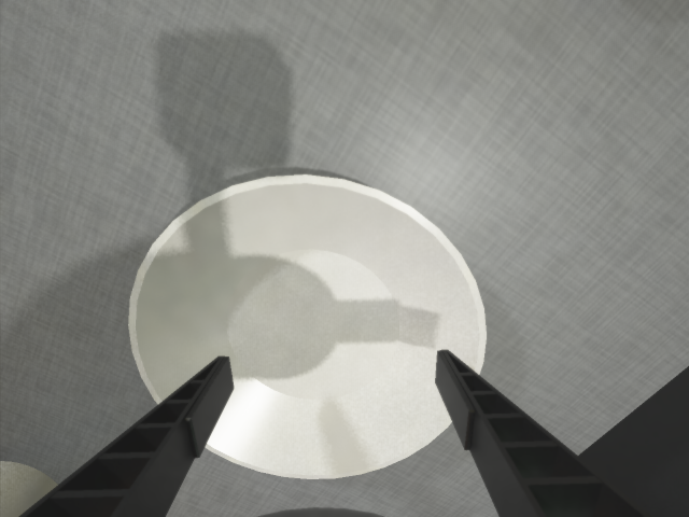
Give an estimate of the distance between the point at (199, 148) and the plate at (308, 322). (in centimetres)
9.4 centimetres

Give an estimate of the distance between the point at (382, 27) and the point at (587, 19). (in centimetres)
7.7 centimetres

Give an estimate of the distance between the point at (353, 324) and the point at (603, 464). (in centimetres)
53.4 centimetres

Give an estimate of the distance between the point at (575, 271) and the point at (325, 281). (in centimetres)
12.2 centimetres

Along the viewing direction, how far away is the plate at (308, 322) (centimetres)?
14.9 centimetres

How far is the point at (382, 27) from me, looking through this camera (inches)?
4.4 inches

